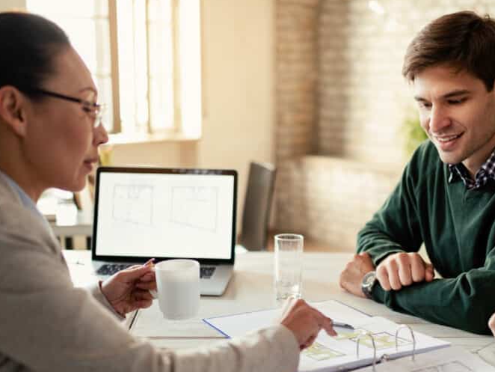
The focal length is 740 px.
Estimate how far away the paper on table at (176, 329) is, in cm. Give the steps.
Edge pixels: (130, 329), (216, 330)
Actual span ≈ 18.2 cm
Apparent span = sqrt((216 - 130)^2 + (330 - 329)^2) = 86 px
Depth = focal length * actual span / apparent span = 740 * 18.2 / 86 = 156.6 cm
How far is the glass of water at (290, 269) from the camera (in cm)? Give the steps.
Edge pixels: (283, 233), (283, 305)
Actual span ≈ 17.8 cm
Apparent span = 305 - 233 = 72 px
Depth = focal length * actual span / apparent span = 740 * 17.8 / 72 = 182.9 cm
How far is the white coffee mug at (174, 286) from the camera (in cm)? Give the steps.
Edge pixels: (177, 259), (177, 320)
Actual span ≈ 13.0 cm
Apparent span = 320 - 259 = 61 px
Depth = focal length * actual span / apparent span = 740 * 13.0 / 61 = 157.7 cm
